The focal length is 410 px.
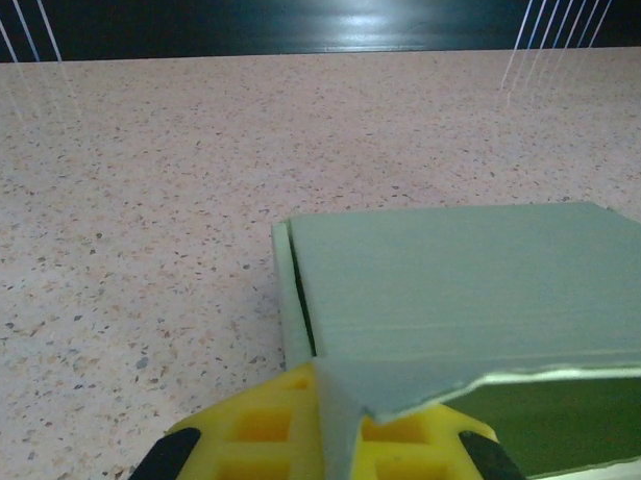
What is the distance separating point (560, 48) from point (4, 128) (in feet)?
1.963

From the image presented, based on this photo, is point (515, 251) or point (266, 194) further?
point (266, 194)

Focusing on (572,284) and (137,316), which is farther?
(137,316)

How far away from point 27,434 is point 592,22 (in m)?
0.663

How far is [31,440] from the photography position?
0.134m

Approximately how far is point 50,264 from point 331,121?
21.4 centimetres

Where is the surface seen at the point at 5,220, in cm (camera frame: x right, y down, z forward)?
(-16.6, -1.0, 21.3)

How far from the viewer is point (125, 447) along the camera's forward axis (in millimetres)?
134

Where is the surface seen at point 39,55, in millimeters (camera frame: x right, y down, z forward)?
(-265, -174, 380)

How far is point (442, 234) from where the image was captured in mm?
153

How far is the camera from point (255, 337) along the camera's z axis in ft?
0.550

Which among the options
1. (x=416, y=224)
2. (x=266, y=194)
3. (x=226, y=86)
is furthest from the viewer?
(x=226, y=86)

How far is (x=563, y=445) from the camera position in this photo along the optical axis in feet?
0.446

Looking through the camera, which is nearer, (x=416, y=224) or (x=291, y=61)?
(x=416, y=224)

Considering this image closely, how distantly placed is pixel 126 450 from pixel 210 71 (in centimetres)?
34.2

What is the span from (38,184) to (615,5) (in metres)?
0.644

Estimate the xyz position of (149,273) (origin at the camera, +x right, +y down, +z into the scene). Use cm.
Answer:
(-8.0, 1.6, 19.1)

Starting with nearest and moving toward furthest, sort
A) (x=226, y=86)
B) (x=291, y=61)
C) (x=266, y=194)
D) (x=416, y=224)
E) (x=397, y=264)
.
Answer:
(x=397, y=264), (x=416, y=224), (x=266, y=194), (x=226, y=86), (x=291, y=61)

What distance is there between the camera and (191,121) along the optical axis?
1.005ft

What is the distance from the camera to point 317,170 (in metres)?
0.265

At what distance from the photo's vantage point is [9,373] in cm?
15.1

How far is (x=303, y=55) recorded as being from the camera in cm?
42.9

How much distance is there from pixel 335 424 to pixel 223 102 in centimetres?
31.4
